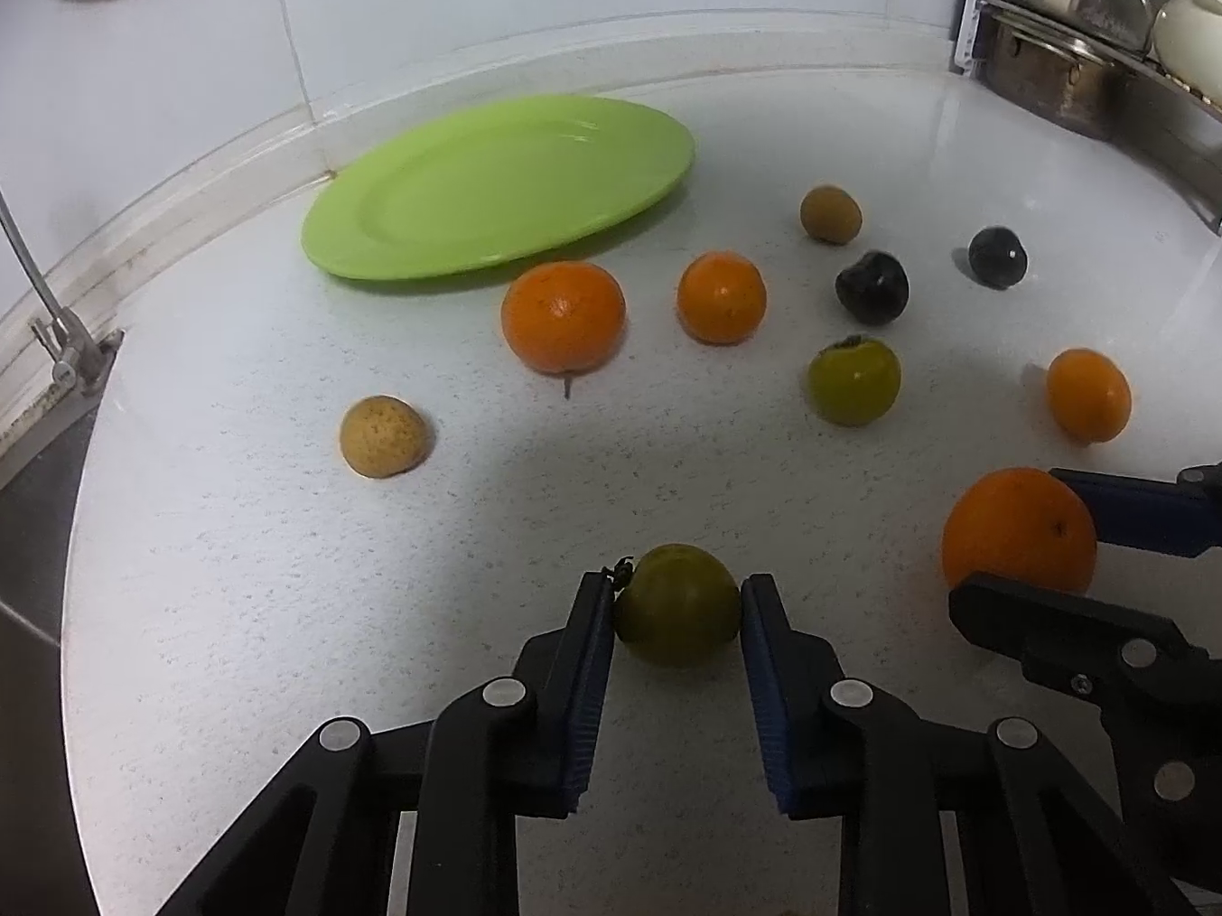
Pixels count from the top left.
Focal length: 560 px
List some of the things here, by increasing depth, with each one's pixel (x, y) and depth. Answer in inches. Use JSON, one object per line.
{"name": "small brown potato", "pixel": [381, 436], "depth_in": 5.7}
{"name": "dark purple fruit", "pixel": [873, 290], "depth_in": 7.3}
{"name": "dark purple fruit", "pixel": [997, 257], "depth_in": 8.2}
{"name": "small brown potato", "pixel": [827, 213], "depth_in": 8.7}
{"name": "light green plate", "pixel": [487, 185], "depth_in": 10.5}
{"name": "stainless steel pot", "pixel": [1044, 70], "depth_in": 15.9}

